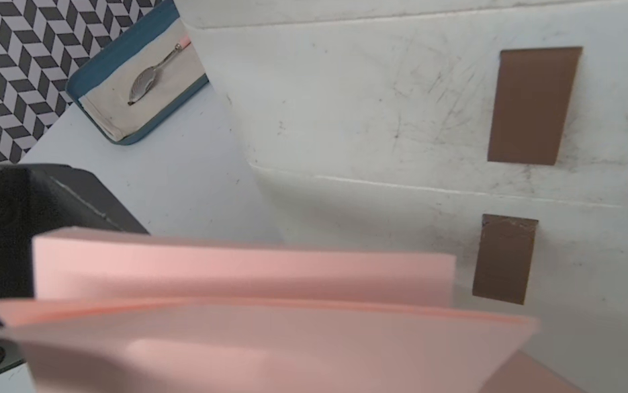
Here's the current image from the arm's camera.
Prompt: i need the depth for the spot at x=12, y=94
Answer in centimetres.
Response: 54.8 centimetres

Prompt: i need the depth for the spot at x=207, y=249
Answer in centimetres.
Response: 6.2 centimetres

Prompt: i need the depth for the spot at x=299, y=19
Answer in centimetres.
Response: 16.1 centimetres

